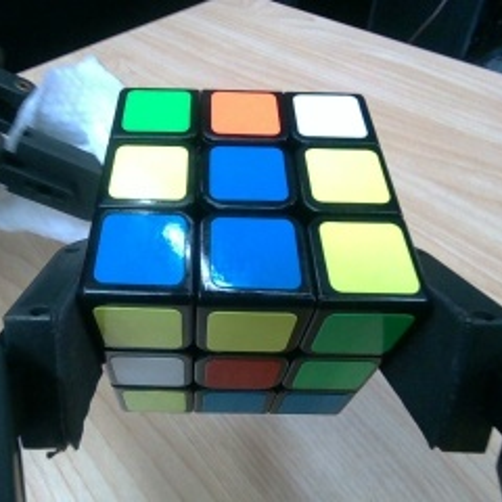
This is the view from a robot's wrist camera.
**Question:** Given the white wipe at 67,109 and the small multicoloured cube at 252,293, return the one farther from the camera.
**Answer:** The white wipe is the farther one.

